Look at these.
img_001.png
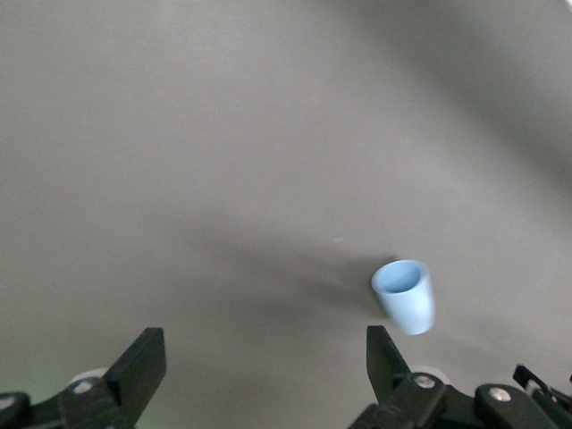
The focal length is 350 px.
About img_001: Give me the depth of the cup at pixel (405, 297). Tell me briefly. 51.3 cm or so.
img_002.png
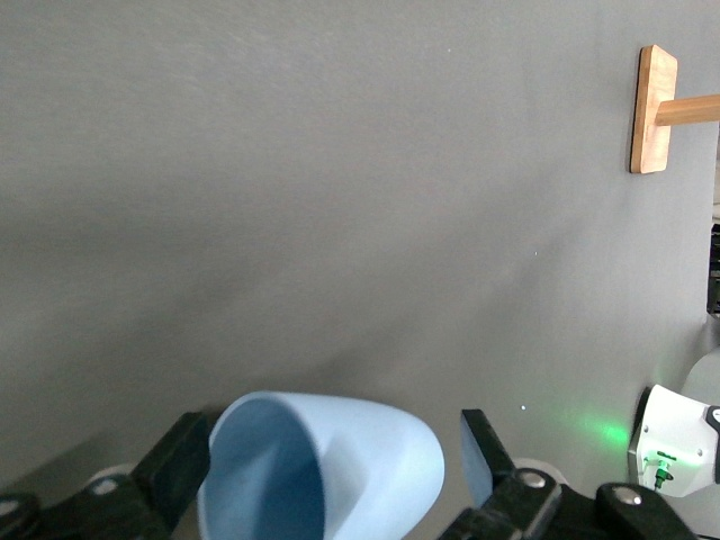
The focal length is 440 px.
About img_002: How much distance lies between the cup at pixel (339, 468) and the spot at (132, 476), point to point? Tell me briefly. The distance is about 7.2 cm.
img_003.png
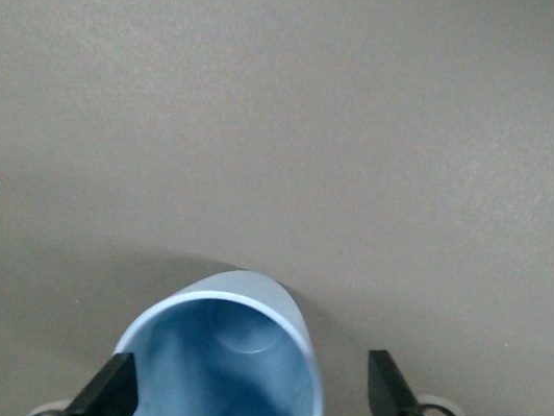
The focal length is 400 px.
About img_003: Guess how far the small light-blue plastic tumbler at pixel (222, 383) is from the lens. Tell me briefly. It's about 20.9 cm away.
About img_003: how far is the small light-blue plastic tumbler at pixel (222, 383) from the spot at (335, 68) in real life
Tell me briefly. About 18.9 cm.
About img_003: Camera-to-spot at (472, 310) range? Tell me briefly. It's 25.2 cm away.
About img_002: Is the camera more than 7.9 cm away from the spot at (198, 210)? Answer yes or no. Yes.
